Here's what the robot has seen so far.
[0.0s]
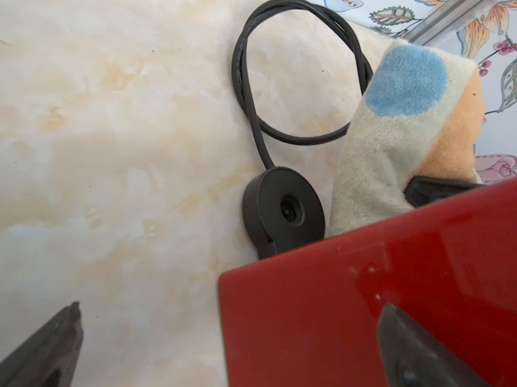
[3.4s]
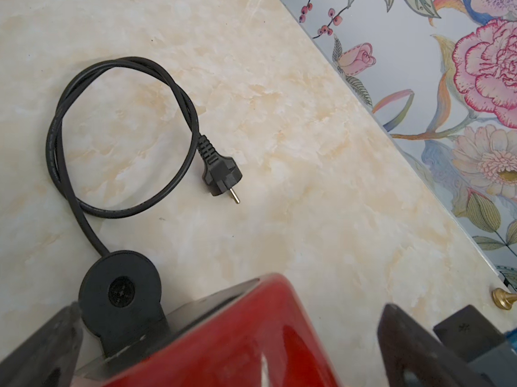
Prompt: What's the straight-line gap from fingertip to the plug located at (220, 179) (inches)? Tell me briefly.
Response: Looks like 8.3 in.

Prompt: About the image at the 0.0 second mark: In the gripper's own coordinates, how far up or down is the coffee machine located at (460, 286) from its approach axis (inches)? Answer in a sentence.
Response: I'd say 0.8 in up.

